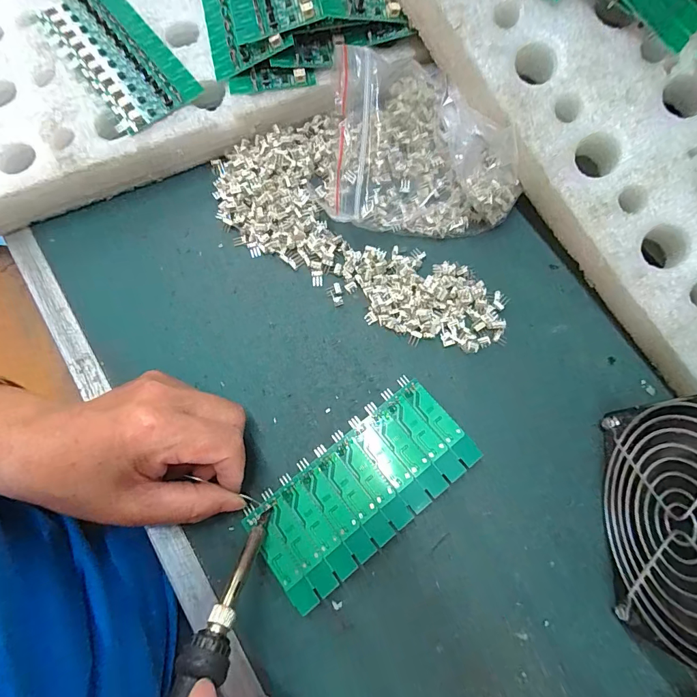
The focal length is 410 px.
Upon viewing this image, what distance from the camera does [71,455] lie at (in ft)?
0.650

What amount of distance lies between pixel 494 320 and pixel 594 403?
3.29 inches

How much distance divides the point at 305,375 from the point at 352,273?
7.9cm

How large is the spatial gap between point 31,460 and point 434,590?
8.96 inches

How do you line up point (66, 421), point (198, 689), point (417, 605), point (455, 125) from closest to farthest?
point (198, 689) < point (66, 421) < point (417, 605) < point (455, 125)

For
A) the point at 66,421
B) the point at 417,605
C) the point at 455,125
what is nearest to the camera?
the point at 66,421

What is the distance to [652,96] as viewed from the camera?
0.815 ft

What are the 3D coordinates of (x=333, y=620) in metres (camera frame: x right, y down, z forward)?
(-0.009, 0.159, 0.237)

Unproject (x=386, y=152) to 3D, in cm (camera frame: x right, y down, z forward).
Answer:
(2.9, -14.9, 30.8)

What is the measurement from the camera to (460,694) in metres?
0.225

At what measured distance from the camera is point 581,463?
0.255 m

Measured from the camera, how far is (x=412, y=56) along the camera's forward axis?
0.302 metres

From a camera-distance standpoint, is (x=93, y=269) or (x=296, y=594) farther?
(x=93, y=269)

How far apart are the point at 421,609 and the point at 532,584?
68mm

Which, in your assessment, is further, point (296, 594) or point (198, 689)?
point (296, 594)

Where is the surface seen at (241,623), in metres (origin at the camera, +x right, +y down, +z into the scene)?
(-0.062, 0.160, 0.236)

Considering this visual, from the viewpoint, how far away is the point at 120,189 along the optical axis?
0.307m

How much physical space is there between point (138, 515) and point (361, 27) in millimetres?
346

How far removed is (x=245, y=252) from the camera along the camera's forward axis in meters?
0.299

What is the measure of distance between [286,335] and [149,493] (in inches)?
4.94

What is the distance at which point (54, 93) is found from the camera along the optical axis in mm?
295

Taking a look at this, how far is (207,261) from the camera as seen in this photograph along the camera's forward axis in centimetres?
29.8

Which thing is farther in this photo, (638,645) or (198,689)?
(638,645)
